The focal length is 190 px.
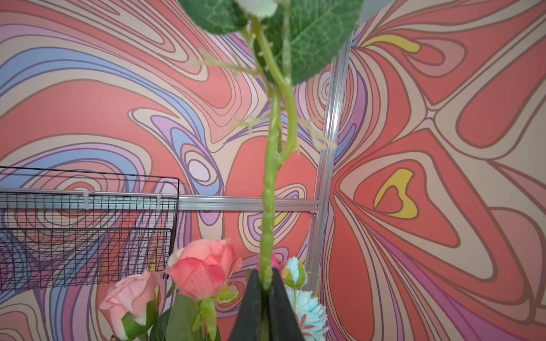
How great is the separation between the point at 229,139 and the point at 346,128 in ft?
1.100

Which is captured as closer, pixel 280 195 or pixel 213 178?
pixel 213 178

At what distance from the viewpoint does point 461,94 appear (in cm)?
31.1

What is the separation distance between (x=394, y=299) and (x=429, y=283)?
0.281 feet

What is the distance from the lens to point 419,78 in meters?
0.372

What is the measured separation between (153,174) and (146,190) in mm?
42

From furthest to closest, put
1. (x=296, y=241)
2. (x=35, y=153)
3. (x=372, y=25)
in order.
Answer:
(x=296, y=241), (x=372, y=25), (x=35, y=153)

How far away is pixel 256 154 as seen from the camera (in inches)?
21.68

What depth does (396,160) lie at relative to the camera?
402mm

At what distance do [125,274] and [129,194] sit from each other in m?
0.206

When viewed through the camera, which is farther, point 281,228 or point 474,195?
point 281,228

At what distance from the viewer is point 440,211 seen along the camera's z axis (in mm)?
325

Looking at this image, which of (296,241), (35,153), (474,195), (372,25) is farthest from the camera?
(296,241)

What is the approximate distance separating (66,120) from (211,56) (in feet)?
1.139

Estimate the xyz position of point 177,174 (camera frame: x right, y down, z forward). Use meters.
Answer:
(-0.218, 0.011, 0.493)

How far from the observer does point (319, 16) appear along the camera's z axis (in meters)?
0.064

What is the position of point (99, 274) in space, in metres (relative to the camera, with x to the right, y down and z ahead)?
(-0.390, 0.236, 0.457)

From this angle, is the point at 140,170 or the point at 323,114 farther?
the point at 323,114

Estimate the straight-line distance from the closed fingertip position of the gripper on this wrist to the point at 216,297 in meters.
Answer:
0.141

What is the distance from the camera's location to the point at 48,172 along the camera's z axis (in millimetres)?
408

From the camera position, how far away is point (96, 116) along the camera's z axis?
42.7 cm

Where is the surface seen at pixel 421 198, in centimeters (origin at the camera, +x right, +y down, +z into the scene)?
(29.7, 5.0, 35.3)

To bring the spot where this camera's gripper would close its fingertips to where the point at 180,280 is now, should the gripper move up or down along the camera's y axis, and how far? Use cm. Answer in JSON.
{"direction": "down", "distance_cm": 5.3}

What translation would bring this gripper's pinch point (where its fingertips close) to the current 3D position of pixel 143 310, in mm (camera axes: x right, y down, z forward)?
(-124, 89, 107)

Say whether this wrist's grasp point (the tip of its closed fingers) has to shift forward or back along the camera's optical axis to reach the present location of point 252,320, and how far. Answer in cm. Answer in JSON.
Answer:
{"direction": "back", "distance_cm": 3.1}

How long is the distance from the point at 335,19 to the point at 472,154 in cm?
37.9

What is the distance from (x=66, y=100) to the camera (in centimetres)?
40.6
